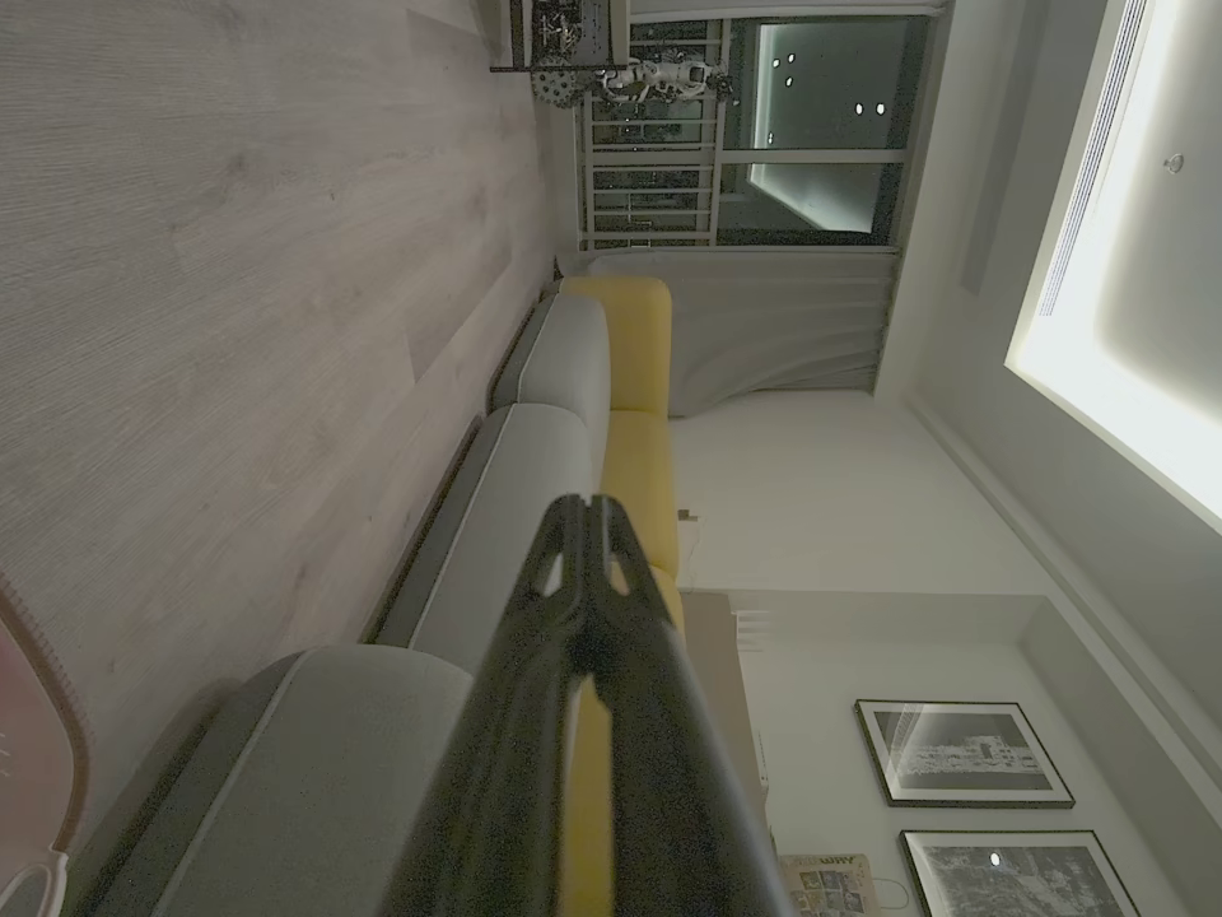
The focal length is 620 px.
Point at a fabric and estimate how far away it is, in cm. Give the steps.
Pixel: (778, 310)
Edge pixels: (732, 252), (732, 395)
Size in the image = 395 - 252 = 143 px
Actual size ≈ 89.9 cm
Depth = focal length · actual size / size in the image = 620 · 89.9 / 143 = 389.8 cm
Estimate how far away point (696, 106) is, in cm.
376.9
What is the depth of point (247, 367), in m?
0.81
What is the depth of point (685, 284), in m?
3.87
